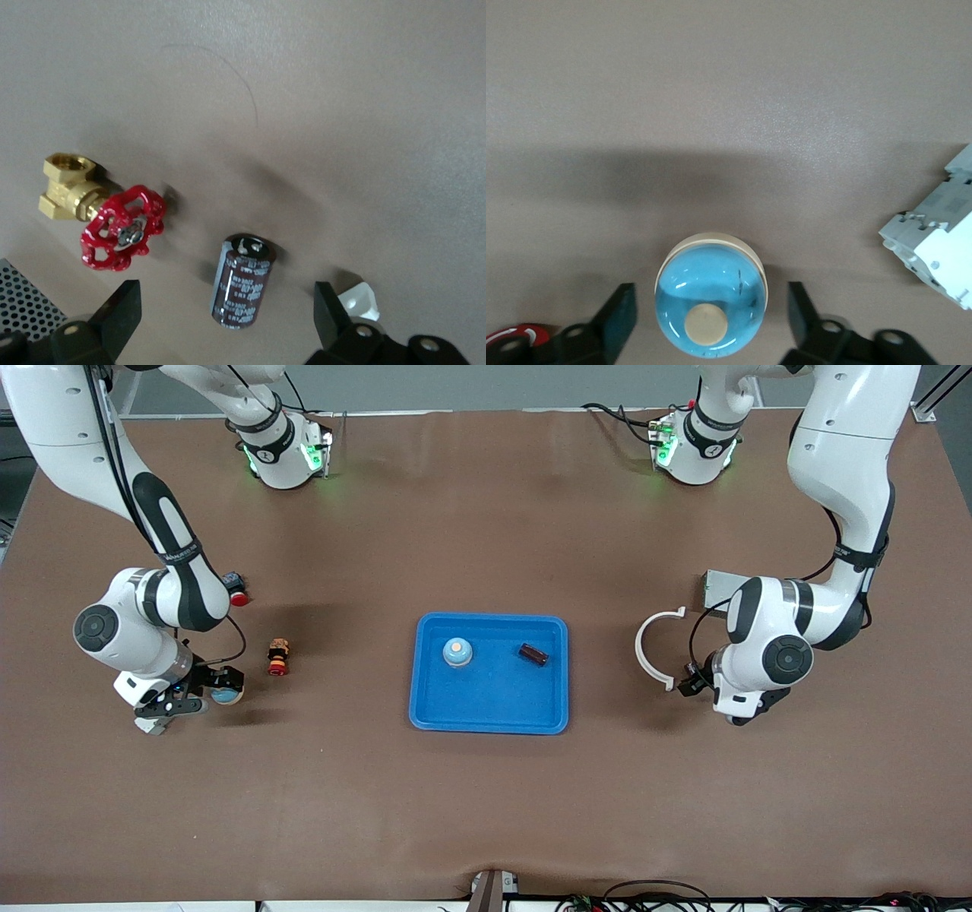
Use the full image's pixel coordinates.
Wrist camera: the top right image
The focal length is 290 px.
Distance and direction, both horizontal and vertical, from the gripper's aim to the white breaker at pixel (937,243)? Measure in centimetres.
right: 10.6, up: 3.5
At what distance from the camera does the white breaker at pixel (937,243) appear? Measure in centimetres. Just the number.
13.4
